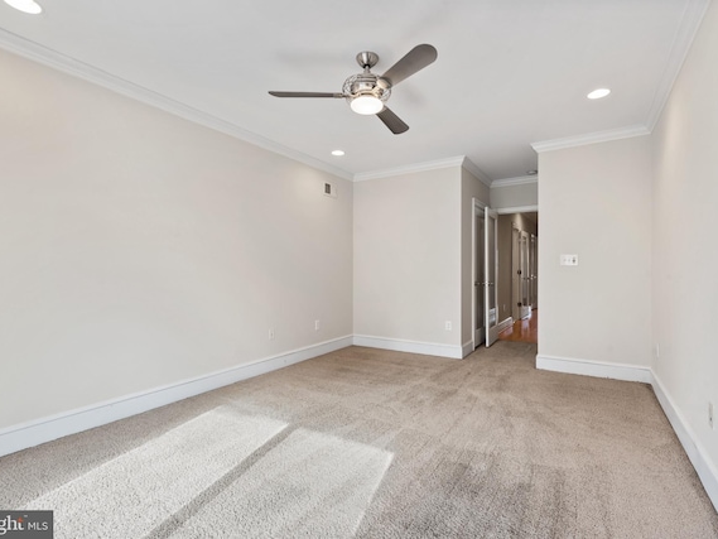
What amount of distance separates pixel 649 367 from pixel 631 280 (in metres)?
0.87

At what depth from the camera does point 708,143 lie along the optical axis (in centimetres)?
182

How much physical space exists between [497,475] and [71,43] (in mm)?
3660

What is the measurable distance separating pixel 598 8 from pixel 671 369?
2.48 meters

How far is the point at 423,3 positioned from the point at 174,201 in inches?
96.5

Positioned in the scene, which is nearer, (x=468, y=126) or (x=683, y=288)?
(x=683, y=288)

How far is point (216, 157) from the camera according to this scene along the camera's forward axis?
3.48 metres

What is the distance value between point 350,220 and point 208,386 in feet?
9.66

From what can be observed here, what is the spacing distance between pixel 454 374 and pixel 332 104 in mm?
2981

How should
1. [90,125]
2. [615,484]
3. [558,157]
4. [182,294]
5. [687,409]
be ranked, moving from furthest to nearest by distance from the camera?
[558,157] → [182,294] → [90,125] → [687,409] → [615,484]

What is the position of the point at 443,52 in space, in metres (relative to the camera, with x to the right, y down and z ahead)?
(0.55, -1.41, 2.30)

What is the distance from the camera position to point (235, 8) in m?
1.96

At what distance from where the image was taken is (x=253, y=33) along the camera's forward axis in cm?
216

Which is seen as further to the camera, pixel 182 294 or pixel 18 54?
pixel 182 294

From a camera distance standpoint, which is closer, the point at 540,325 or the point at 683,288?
the point at 683,288

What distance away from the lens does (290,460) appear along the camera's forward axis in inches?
84.8

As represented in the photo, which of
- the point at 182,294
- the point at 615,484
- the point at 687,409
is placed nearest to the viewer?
the point at 615,484

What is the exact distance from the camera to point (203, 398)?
3206 mm

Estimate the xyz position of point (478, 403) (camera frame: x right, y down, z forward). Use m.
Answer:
(1.03, 1.15, 3.03)

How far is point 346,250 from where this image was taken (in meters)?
5.25

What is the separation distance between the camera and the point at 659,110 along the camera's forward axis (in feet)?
9.79

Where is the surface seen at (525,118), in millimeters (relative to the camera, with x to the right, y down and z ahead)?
(1551, -1407, 3272)

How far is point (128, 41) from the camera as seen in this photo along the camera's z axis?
7.46ft
